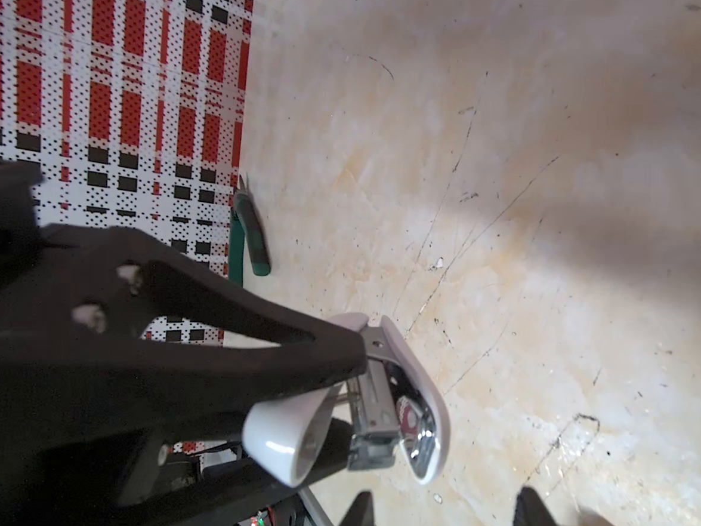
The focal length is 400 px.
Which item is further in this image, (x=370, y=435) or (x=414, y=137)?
(x=414, y=137)

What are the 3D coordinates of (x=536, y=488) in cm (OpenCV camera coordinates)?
(9.3, 10.7, 18.2)

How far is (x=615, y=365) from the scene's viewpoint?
0.151m

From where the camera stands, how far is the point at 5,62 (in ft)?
2.013

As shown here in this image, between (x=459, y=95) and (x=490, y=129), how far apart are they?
3.9 centimetres

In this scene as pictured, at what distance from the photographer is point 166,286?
13.0 cm

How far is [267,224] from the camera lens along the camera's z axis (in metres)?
0.560

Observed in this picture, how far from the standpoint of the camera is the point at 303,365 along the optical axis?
107mm

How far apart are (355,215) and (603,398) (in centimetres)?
24.7

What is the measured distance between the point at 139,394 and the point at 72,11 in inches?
27.51

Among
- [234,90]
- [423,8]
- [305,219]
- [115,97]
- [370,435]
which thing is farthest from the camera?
[234,90]

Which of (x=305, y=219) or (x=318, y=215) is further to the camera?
(x=305, y=219)

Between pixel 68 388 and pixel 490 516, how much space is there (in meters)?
0.209

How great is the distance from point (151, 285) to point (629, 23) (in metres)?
0.205

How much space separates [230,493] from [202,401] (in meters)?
0.034

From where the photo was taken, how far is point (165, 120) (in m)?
0.697

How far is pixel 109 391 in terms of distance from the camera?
3.48 inches

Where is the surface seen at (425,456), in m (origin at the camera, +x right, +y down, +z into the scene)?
(0.022, 0.053, 0.113)

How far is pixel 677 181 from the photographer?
13.5 cm

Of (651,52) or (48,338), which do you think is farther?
(651,52)

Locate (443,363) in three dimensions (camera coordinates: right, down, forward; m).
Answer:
(0.061, 0.061, 0.248)

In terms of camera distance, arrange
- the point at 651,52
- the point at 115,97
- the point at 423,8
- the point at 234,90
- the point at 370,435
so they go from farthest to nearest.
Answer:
the point at 234,90 > the point at 115,97 > the point at 423,8 > the point at 651,52 > the point at 370,435

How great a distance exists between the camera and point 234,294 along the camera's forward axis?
0.128m
